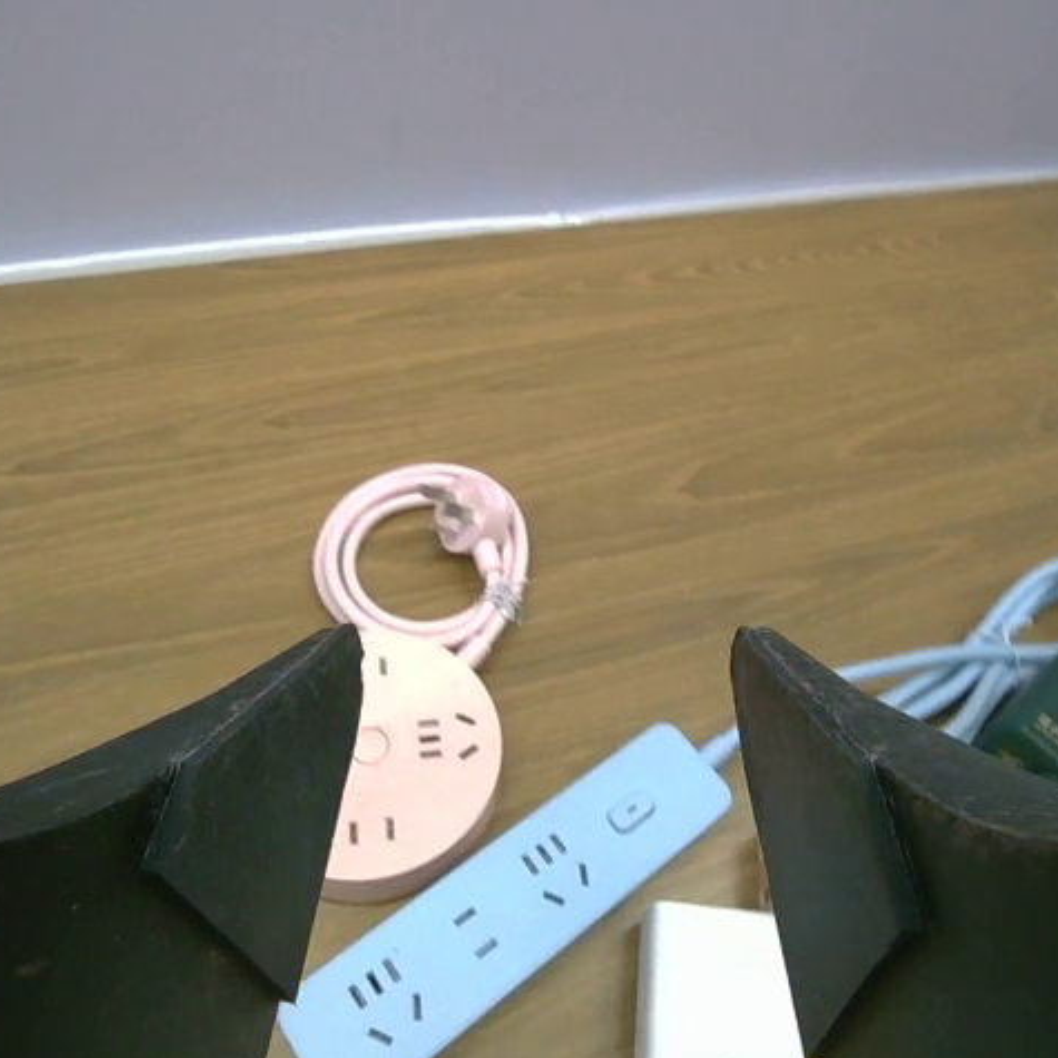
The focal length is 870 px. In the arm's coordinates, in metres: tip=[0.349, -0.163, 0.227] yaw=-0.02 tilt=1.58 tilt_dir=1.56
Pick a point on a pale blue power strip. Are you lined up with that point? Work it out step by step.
Pale blue power strip: pixel (393, 1001)
Going straight down, the gripper lands at: (499, 947)
Error right in the picture ≈ -0.033 m
Error up in the picture ≈ -0.017 m
Picture right, in the arm's axes = (cos(yaw), sin(yaw)) = (cos(-0.02), sin(-0.02)) = (1.000, -0.020)
Picture up, in the arm's axes = (-sin(yaw), cos(yaw)) = (0.020, 1.000)
Move = error right * picture right + error up * picture up = -0.033 * (1.000, -0.020) + (-0.017) * (0.020, 1.000) = (-0.033, -0.016) m
Target = tip + move = (0.349, -0.163) + (-0.033, -0.016) = (0.316, -0.179) m
Distance to move = sqrt((-0.033)^2 + (-0.016)^2) = 0.037 m
Lined up (within 0.02 m)? 0.037 >= 0.02, so no
